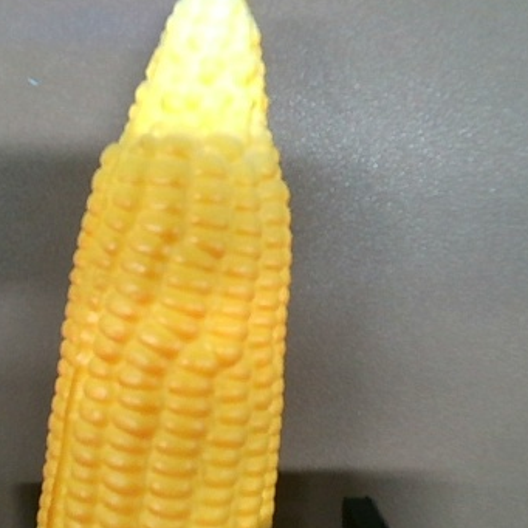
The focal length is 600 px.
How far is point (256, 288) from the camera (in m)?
0.112
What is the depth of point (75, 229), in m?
0.143
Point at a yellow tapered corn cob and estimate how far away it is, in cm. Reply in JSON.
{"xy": [175, 381], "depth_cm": 11.0}
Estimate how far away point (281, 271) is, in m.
0.115
